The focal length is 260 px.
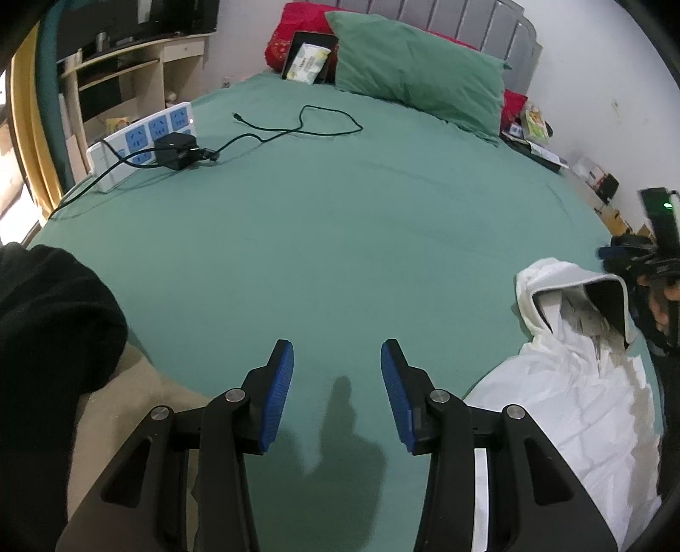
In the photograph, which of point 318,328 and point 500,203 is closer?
point 318,328

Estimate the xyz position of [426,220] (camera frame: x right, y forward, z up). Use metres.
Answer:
(0.106, 0.295, 0.069)

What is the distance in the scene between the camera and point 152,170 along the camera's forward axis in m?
0.276

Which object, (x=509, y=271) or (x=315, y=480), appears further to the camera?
(x=509, y=271)

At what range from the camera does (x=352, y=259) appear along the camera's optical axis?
9.12 inches

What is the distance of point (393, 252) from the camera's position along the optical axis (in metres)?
0.247

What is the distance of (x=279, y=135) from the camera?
386mm

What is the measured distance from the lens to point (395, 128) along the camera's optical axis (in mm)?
527

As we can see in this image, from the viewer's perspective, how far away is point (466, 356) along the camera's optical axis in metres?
0.188

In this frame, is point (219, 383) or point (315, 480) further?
point (219, 383)

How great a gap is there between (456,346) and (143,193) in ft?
1.219

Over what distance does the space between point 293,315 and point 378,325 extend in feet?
0.209

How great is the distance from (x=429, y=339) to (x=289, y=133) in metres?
0.394

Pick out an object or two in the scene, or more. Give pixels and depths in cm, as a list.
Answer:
- pillow [416,71]: 63.5 cm
- green bed sheet [340,221]: 26.3 cm

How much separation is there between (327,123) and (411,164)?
0.196 meters

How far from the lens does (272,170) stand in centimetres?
30.7

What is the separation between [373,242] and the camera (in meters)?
0.250

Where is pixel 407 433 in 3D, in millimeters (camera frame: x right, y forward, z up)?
(21, 67, -47)
